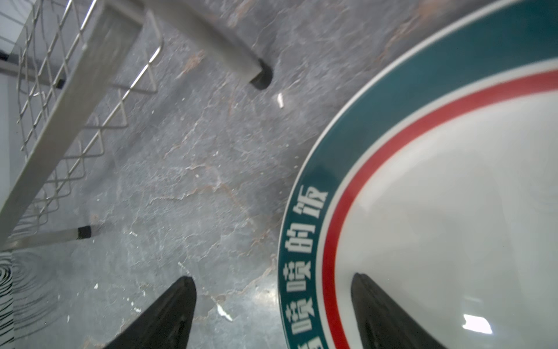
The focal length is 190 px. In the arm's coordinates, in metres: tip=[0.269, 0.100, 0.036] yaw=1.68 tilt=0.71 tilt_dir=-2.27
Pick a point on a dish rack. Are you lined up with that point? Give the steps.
Dish rack: at (70, 97)
Spot straight below the gripper: (274, 281)
Error right in the picture ≈ -0.065 m
Error up in the picture ≈ 0.082 m
Picture right, in the arm's axes = (cos(yaw), sin(yaw)) = (cos(1.68), sin(1.68)) = (-0.109, 0.994)
Picture up, in the arm's axes = (-sin(yaw), cos(yaw)) = (-0.994, -0.109)
Move = error right × picture right + error up × picture up = -0.065 × (-0.109, 0.994) + 0.082 × (-0.994, -0.109) = (-0.074, -0.074) m
Goal = tip + move = (0.269, 0.100) + (-0.074, -0.074) = (0.195, 0.026) m
Distance to move = √((-0.074)² + (-0.074)²) = 0.105 m
Lined up (within 0.02 m)? 0.105 ≥ 0.02, so no
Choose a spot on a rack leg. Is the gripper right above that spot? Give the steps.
Rack leg: at (216, 39)
Spot straight below the gripper: (274, 281)
Error right in the picture ≈ -0.018 m
Error up in the picture ≈ 0.110 m
Picture right, in the arm's axes = (cos(yaw), sin(yaw)) = (cos(1.68), sin(1.68)) = (-0.109, 0.994)
Picture up, in the arm's axes = (-sin(yaw), cos(yaw)) = (-0.994, -0.109)
Move = error right × picture right + error up × picture up = -0.018 × (-0.109, 0.994) + 0.110 × (-0.994, -0.109) = (-0.107, -0.030) m
Goal = tip + move = (0.269, 0.100) + (-0.107, -0.030) = (0.162, 0.070) m
Distance to move = √((-0.107)² + (-0.030)²) = 0.111 m
Lined up (within 0.02 m)? 0.111 ≥ 0.02, so no
